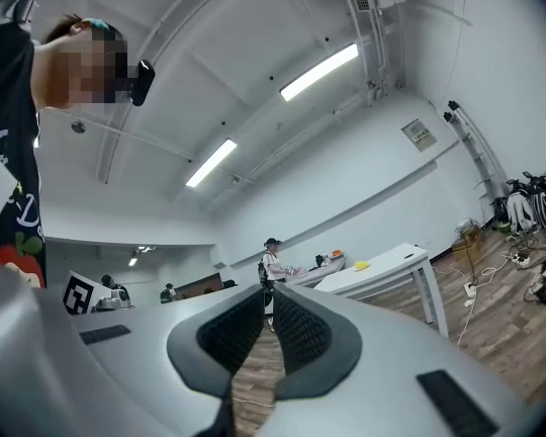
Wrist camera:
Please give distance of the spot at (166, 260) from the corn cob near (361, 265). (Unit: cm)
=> ~730.0 centimeters.
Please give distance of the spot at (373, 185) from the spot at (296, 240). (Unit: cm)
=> ~173.7 centimeters.
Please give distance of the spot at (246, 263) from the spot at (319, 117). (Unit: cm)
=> ~352.7 centimeters.
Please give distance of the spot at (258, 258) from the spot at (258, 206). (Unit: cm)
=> ~119.8 centimeters.
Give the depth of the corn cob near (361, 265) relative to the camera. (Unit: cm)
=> ~110.6 centimeters.
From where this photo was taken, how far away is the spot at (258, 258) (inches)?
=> ~138.0 inches.
